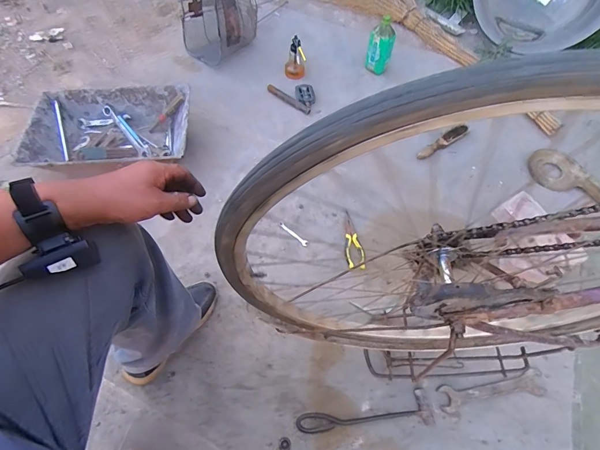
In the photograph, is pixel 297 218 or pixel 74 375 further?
pixel 297 218

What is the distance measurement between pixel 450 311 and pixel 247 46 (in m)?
1.267

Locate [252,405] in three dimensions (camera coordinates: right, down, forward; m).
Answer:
(-0.105, 0.405, 0.759)

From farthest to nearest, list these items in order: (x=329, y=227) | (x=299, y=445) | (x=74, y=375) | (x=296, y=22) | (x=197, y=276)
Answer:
(x=296, y=22), (x=329, y=227), (x=197, y=276), (x=299, y=445), (x=74, y=375)

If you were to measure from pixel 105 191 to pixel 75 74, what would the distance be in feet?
4.233

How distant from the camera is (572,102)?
23.4cm

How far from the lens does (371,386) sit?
2.587 ft

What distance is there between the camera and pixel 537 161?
1.130 m

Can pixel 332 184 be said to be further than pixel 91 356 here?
Yes

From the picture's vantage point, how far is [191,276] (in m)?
0.919

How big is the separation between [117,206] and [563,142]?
1590 mm

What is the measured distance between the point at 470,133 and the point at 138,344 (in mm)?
1198

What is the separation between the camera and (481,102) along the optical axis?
237mm

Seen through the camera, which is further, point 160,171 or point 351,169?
point 351,169

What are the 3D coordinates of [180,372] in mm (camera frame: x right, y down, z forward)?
(-278, 346, 791)

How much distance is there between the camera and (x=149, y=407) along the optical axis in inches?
29.20

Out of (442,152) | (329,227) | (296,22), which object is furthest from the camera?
(296,22)

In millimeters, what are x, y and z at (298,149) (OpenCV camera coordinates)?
(-1, -64, 288)

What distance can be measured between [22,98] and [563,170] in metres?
1.901

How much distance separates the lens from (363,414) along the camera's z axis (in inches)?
29.80

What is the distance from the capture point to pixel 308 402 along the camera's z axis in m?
0.765

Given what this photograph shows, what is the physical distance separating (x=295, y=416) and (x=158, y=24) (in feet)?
5.229

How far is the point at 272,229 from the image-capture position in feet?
3.302
